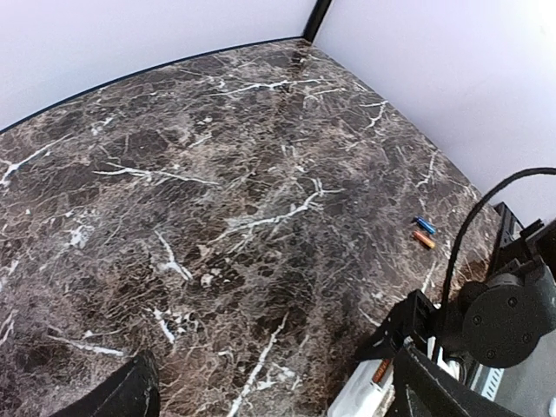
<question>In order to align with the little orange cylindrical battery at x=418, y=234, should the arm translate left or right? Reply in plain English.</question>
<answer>The little orange cylindrical battery at x=418, y=234 lies to the gripper's right.</answer>
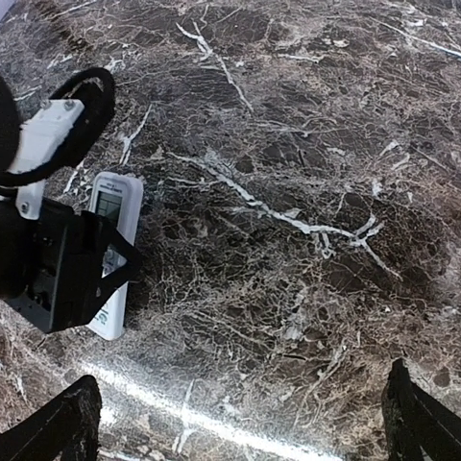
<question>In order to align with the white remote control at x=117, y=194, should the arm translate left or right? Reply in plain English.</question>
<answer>The white remote control at x=117, y=194 lies to the gripper's left.</answer>
